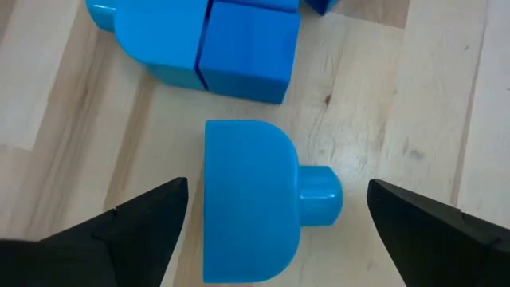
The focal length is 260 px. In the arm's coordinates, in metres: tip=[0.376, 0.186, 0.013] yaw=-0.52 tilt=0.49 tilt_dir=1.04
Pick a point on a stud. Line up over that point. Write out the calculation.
Stud: pixel (249, 202)
Going straight down, the gripper lands at: (280, 189)
Gap right in the picture ≈ -0.013 m
Gap up in the picture ≈ -0.004 m
Picture right, in the arm's axes = (cos(yaw), sin(yaw)) = (cos(-0.52), sin(-0.52)) = (0.868, -0.497)
Picture up, in the arm's axes = (-sin(yaw), cos(yaw)) = (0.497, 0.868)
Move = gap right * picture right + gap up * picture up = -0.013 * (0.868, -0.497) + (-0.004) * (0.497, 0.868) = (-0.013, 0.003) m
Goal = tip + move = (0.376, 0.186) + (-0.013, 0.003) = (0.363, 0.189) m
Distance to move = sqrt((-0.013)^2 + 0.003^2) = 0.013 m
Lined up already (within 0.02 m)? 0.013 < 0.02, so yes
